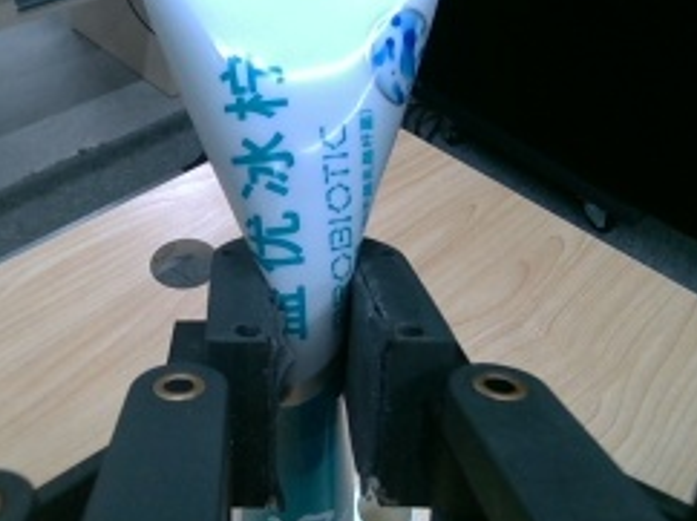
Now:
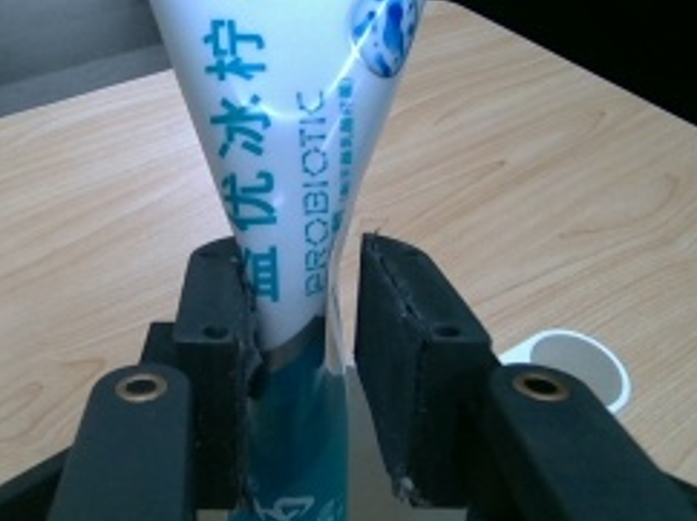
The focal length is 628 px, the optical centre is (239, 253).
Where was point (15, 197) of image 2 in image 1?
[9, 347]
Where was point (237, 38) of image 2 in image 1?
moved
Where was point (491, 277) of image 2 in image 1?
hidden
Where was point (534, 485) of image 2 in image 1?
on the gripper
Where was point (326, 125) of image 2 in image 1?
moved
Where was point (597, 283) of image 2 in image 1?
hidden
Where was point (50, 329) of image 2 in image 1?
[51, 464]
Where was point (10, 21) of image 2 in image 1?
out of view
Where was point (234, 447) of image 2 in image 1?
on the gripper
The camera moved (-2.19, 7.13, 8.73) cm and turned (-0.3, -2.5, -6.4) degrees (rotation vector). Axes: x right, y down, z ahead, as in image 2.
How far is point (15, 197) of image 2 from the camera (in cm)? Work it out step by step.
Same point in image 1: (9, 347)
Lens distortion: small
Without the rotation = (9, 347) rotated by (0.3, 2.5, 6.4) degrees = (31, 318)
Parallax in y = 318 - 197 = 121 px
Pixels from centre = 318 - 253 = 65 px
Depth = (focal length * move down - pixels from centre * move ahead) / parallax = (628 * 7.13 - 65 * 8.73) / 121 = (4477.64 - 567.45) / 121 = 3910.19 / 121 = 32.3 cm
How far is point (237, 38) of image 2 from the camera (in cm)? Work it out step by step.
Same point in image 1: it moved, so can't triangulate
Depth ~ 7.7 cm
